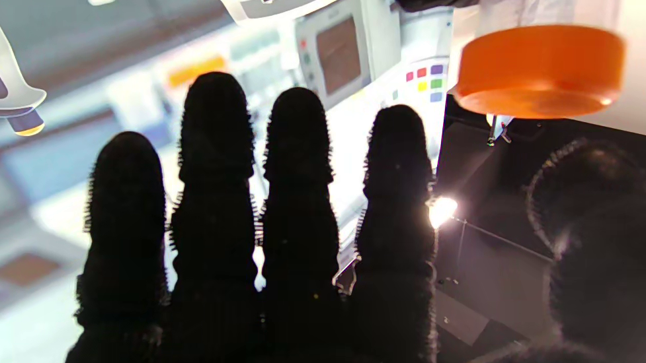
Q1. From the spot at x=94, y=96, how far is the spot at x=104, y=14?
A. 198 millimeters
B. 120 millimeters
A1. B

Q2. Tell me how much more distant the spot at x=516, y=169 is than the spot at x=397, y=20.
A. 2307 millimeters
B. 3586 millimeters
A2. A

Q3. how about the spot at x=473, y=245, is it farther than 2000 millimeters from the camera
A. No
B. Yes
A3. B

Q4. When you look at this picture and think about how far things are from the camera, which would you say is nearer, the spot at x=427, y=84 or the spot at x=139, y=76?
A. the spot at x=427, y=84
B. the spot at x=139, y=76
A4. B

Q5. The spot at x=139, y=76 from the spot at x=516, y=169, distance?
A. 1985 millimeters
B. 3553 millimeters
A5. B

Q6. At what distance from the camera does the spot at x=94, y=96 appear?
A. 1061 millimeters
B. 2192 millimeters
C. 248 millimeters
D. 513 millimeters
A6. D

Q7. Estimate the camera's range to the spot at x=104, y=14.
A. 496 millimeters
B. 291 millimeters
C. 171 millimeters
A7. A

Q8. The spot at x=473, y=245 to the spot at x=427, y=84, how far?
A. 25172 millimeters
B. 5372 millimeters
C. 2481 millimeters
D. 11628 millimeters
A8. C

